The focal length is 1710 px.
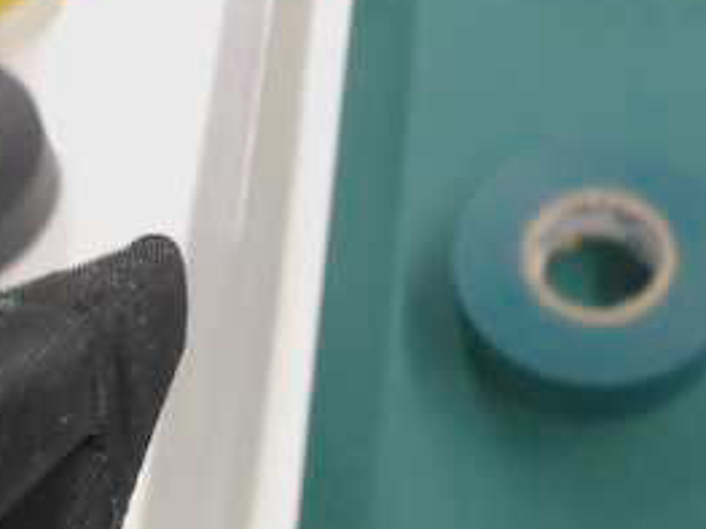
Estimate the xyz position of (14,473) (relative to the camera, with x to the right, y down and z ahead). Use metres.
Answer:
(-0.024, 0.015, 0.123)

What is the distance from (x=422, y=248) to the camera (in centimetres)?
43.9

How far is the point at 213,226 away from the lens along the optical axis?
446mm

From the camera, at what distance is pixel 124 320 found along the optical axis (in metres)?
0.15

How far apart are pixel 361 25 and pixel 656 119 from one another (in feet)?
0.29

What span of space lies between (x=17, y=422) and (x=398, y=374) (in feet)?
0.99

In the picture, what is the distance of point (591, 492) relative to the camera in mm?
401

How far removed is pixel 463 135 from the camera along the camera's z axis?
1.500ft

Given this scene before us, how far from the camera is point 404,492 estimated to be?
404 mm

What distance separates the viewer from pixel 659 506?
398mm

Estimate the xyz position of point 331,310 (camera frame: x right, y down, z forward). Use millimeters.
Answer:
(-5, 11, 432)

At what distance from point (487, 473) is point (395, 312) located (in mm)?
50

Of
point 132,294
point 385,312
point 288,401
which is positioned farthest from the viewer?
point 385,312

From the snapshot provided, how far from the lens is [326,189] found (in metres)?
0.40

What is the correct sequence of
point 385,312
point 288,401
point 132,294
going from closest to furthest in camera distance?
point 132,294 → point 288,401 → point 385,312

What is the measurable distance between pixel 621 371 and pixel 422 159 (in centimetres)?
8.9

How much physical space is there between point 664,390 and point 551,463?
0.03 metres

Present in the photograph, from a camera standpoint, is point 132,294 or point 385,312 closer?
point 132,294

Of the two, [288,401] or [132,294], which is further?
[288,401]

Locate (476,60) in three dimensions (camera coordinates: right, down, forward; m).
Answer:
(0.034, -0.057, 0.471)

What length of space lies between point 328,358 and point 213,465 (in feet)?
0.13

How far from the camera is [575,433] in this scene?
1.342ft
